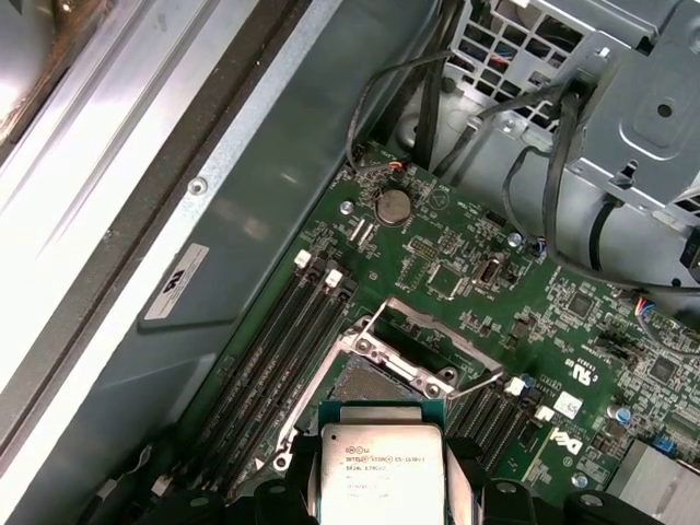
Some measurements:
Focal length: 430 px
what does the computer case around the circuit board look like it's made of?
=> it looks like it's made of grey sheet metal.
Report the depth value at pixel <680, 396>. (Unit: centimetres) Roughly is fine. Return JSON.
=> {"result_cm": 24}
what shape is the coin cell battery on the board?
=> round, like a flat disc
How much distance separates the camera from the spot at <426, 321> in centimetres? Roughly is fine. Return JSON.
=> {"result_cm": 25}
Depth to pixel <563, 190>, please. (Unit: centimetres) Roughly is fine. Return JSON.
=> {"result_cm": 27}
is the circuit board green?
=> yes, it's green
